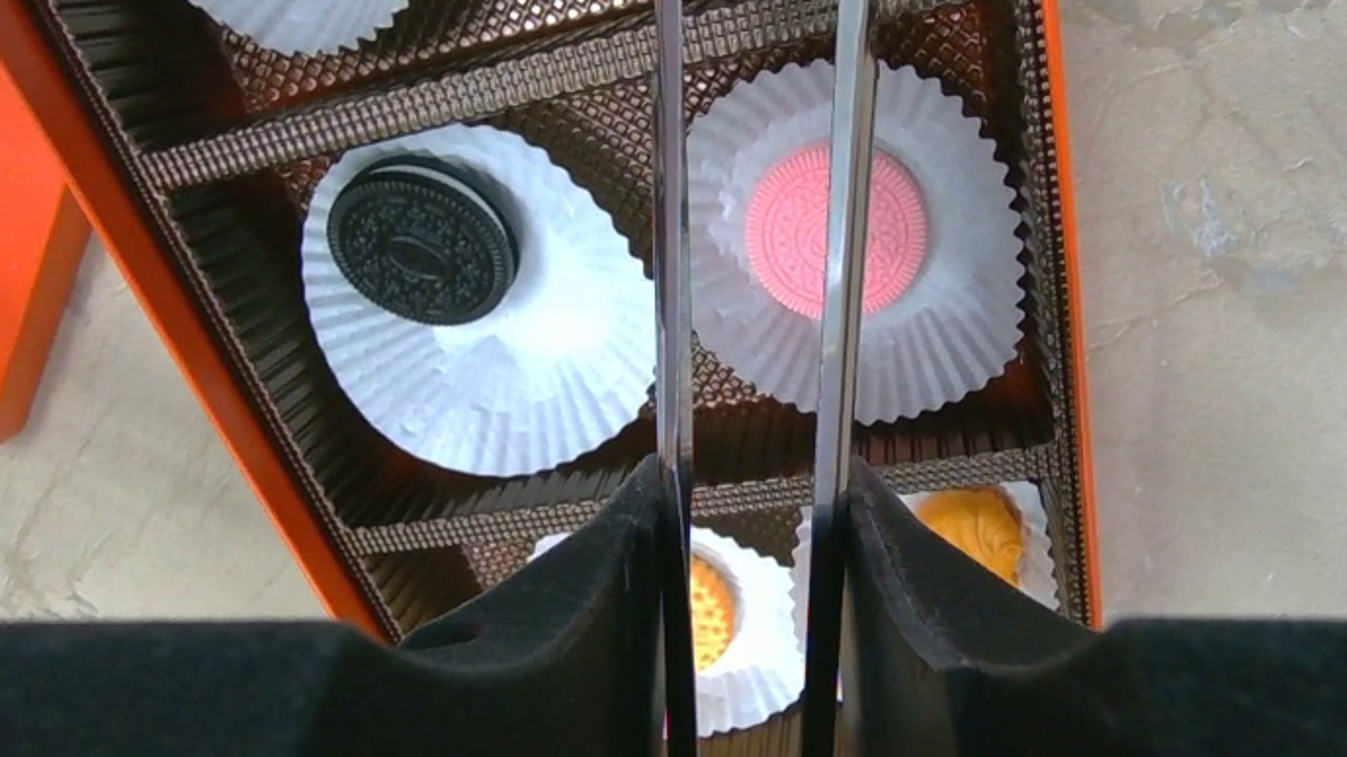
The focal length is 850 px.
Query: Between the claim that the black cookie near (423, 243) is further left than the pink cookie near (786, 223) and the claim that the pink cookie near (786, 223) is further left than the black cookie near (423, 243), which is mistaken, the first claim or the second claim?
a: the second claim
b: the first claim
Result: a
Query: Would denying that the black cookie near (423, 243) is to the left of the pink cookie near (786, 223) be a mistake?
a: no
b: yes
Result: b
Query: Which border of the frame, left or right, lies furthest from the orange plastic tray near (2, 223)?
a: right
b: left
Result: a
